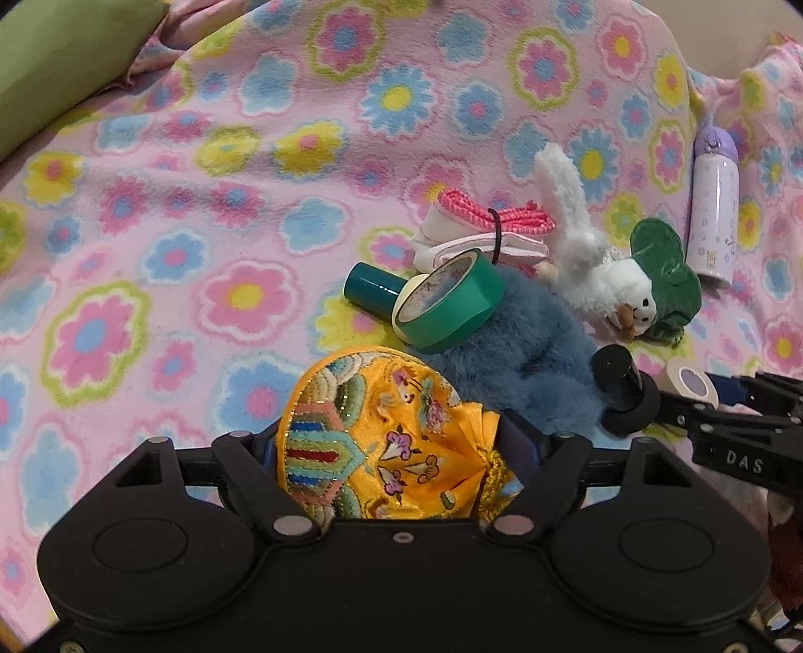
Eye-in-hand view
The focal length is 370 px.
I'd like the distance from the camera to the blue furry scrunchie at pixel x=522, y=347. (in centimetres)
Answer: about 15.4 cm
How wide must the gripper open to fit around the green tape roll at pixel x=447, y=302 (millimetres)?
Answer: about 45 mm
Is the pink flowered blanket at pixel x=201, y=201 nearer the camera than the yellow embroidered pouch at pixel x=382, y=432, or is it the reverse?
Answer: the yellow embroidered pouch
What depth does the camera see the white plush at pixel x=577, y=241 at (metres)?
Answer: about 0.196 m
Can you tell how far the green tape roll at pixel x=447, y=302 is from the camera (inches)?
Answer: about 5.4 in
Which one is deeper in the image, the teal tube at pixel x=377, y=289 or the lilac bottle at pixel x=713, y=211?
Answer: the lilac bottle
